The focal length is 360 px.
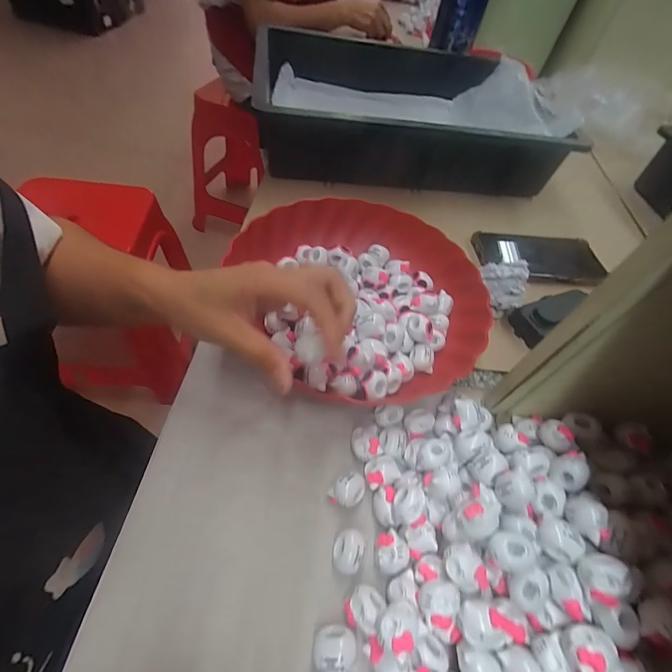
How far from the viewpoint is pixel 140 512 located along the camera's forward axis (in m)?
0.231

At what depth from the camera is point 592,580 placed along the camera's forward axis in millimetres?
196

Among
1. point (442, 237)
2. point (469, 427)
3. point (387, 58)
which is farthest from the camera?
point (387, 58)

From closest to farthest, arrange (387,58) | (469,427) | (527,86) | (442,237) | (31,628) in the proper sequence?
(31,628)
(469,427)
(442,237)
(527,86)
(387,58)

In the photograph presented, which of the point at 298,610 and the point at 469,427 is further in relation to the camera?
the point at 469,427

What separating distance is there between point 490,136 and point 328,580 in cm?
49.9

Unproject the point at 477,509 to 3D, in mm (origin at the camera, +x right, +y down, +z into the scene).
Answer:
(86, 106, 219)

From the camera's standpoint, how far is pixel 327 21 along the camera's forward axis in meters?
0.846

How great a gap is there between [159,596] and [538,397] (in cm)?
29.4

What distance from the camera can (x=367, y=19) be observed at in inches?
35.25

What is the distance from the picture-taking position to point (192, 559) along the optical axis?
228mm

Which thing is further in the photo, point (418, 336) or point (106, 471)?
point (418, 336)

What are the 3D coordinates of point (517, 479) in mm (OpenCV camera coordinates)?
(116, 92, 229)

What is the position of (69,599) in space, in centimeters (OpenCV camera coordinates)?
(-15.6, 15.5, 21.0)

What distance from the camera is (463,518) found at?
0.221 meters

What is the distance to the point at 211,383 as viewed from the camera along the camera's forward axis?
294 mm

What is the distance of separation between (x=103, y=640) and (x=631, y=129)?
102.1cm

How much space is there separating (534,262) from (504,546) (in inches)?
13.98

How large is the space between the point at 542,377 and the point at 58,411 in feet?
1.058

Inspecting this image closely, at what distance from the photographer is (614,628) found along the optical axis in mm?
198

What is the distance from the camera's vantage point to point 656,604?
0.638 feet

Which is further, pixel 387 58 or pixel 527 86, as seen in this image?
pixel 387 58

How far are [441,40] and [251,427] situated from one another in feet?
2.707
